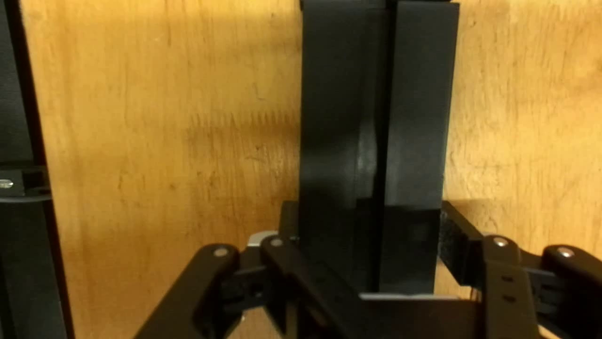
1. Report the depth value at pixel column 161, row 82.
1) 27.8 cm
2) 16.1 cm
2)
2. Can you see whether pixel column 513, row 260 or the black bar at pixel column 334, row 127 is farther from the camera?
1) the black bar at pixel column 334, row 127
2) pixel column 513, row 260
1)
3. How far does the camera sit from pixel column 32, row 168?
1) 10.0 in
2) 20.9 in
1)
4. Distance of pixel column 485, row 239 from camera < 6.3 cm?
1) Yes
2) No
2)
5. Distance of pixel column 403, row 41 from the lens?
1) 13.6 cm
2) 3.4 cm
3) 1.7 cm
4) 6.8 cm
1)
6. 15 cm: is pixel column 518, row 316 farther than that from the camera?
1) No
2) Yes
1)
